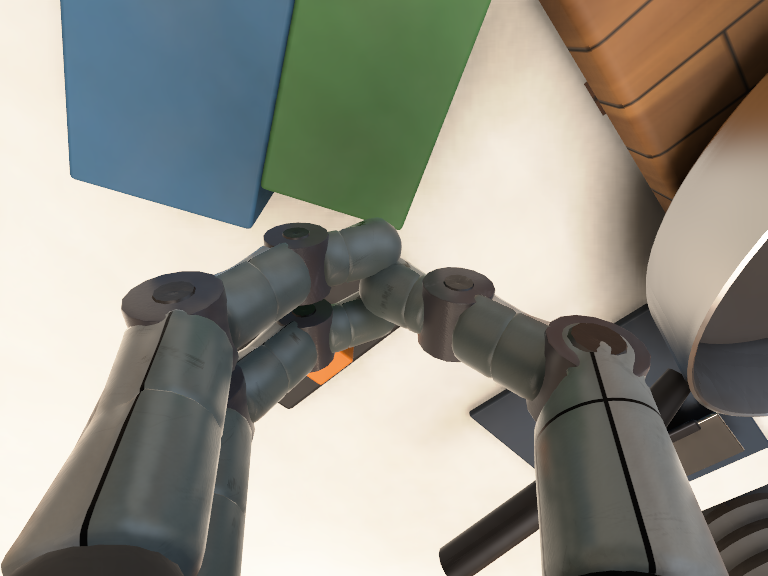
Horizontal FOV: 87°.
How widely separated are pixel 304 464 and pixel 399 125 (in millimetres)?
298

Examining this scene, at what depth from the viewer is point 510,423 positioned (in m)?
0.317

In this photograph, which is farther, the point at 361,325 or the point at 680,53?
the point at 680,53

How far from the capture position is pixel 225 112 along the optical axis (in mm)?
146

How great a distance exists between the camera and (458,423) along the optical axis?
32.5 cm

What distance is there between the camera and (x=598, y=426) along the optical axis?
64mm

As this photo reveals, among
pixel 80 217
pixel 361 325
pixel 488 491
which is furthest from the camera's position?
pixel 488 491

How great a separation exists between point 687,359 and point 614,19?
14.7 cm

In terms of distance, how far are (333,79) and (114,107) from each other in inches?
3.09

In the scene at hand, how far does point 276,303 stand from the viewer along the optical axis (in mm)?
88

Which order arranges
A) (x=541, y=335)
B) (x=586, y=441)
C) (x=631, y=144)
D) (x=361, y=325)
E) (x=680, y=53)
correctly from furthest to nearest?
1. (x=631, y=144)
2. (x=680, y=53)
3. (x=361, y=325)
4. (x=541, y=335)
5. (x=586, y=441)

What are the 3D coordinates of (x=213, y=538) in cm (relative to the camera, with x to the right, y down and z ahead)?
(-2.6, 3.8, 6.2)

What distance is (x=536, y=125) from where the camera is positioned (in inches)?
8.18

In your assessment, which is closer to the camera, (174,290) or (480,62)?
(174,290)

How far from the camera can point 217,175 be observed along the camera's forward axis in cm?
15.7

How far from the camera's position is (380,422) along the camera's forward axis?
1.056ft

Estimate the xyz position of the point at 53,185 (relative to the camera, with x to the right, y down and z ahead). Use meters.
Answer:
(-0.177, -0.055, 0.217)

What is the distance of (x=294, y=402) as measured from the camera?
0.940ft

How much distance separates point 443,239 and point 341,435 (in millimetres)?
186

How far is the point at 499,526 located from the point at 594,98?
237 mm

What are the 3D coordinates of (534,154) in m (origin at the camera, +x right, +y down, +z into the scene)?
(0.080, -0.071, 0.215)

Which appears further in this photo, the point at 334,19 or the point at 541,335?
the point at 334,19

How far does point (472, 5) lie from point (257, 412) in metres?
0.138
